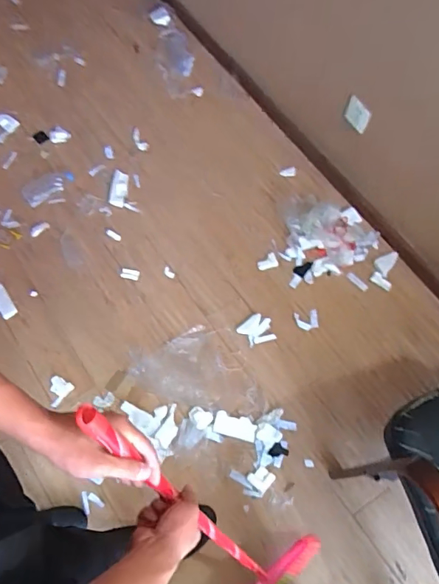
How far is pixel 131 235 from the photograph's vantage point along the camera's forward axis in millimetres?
1712

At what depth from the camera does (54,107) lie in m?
1.976

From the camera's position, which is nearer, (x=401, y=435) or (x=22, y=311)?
(x=401, y=435)

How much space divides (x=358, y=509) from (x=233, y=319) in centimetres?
69.8

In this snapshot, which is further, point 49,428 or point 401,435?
point 401,435

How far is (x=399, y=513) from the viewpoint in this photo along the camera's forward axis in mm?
1261

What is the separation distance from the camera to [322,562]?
1.208 meters

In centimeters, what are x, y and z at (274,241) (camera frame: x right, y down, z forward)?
(19.5, -14.4, 168.0)

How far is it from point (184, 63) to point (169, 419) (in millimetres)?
1398

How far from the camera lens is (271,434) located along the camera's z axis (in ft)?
4.509

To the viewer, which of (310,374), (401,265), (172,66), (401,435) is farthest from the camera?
(172,66)

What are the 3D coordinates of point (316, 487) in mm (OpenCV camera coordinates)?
(285, 588, 1299)

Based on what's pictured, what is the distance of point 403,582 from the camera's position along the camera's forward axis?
3.814 feet

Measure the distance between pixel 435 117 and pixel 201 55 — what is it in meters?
0.957

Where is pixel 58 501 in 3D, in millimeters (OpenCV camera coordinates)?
(-464, 622, 1295)

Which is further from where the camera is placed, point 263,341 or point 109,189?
point 109,189

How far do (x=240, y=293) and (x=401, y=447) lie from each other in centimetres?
78.9

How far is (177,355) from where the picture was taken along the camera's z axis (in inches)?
58.89

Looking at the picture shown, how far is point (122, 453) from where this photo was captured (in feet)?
1.655

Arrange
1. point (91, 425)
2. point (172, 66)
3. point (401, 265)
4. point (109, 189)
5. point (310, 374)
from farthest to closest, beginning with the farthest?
1. point (172, 66)
2. point (109, 189)
3. point (401, 265)
4. point (310, 374)
5. point (91, 425)

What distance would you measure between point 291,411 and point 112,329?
25.12 inches

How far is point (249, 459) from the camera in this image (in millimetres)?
1350

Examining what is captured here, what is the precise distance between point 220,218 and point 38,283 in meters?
0.666
